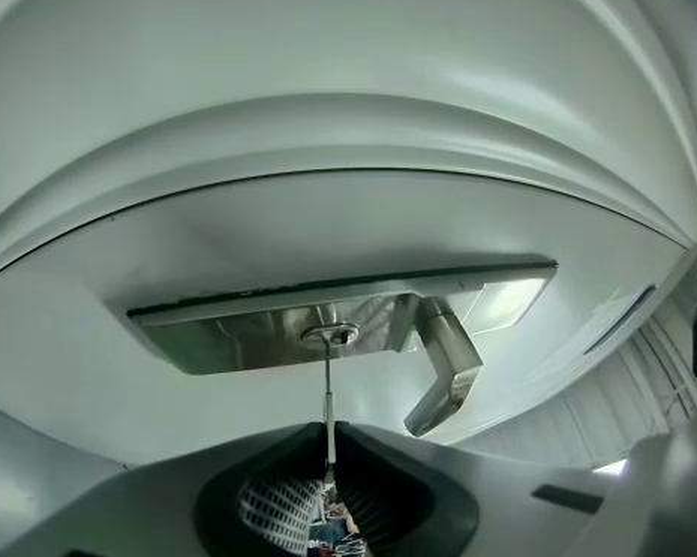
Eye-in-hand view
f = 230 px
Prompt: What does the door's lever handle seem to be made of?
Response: Shiny metal

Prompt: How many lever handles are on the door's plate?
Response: There is one lever handle.

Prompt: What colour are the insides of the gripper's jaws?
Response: Black

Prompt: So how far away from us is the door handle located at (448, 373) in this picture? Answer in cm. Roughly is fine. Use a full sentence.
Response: The camera is separated from the door handle located at (448, 373) by 12 cm.

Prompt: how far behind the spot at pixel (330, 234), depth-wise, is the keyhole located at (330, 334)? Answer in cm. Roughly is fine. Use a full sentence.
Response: The depth gap between the spot at pixel (330, 234) and the farther keyhole located at (330, 334) is 3 cm.

